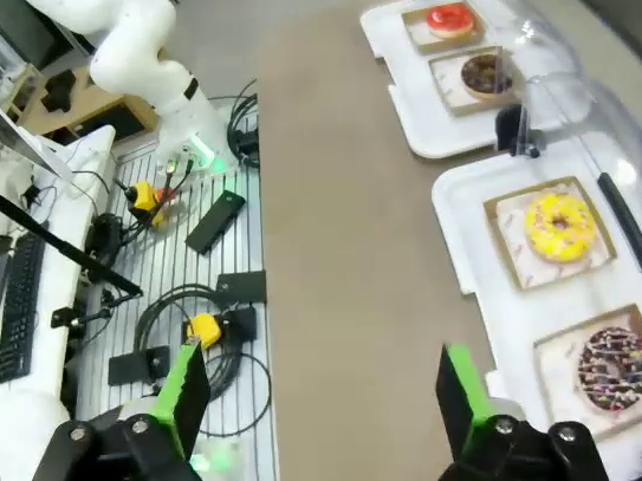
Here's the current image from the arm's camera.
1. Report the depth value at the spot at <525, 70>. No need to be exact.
0.45m
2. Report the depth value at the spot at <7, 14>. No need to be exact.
3.42m
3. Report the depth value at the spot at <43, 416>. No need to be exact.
0.32m
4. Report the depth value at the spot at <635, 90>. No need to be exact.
1.42m
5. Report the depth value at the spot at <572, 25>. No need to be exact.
1.73m
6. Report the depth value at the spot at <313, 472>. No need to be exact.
0.46m
